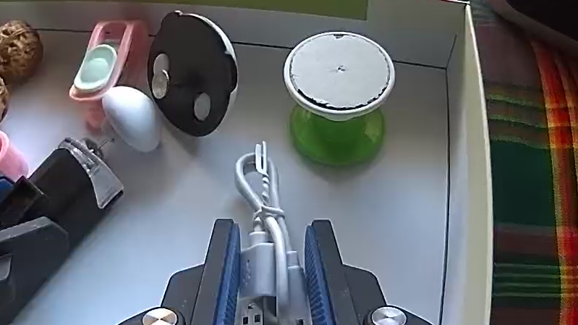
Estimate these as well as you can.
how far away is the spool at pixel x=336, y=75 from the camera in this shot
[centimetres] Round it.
Seen from the camera, the spool at pixel x=336, y=75 lies at a depth of 13 cm.

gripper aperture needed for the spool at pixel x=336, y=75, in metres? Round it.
The width across the spool at pixel x=336, y=75 works out to 0.03 m.

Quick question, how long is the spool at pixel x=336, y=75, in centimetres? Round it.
The maximum extent of the spool at pixel x=336, y=75 is roughly 4 cm.

